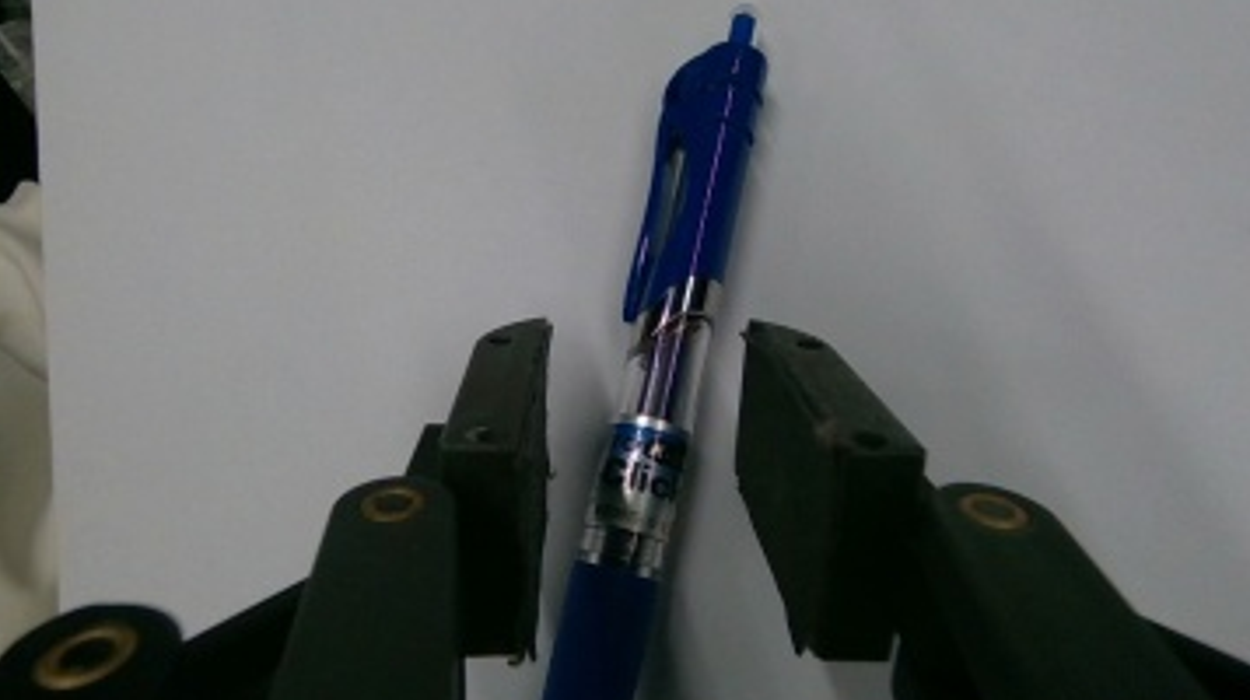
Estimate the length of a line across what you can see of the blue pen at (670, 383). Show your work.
Real span: about 1.1 cm
Edge pixels: (625, 374), (697, 389)
Span in pixels = sqrt((697 - 625)^2 + (389 - 374)^2) = 74 px
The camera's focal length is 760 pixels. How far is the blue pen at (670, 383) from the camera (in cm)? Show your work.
Depth = focal length * real span / span in pixels = 760 * 1.1 / 74 = 11.3 cm
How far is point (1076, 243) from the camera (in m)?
0.120
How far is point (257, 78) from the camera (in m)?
0.147
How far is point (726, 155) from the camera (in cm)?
12.1
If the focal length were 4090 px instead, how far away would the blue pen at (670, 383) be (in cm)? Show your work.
Depth = focal length * real span / span in pixels = 4090 * 1.1 / 74 = 60.8 cm
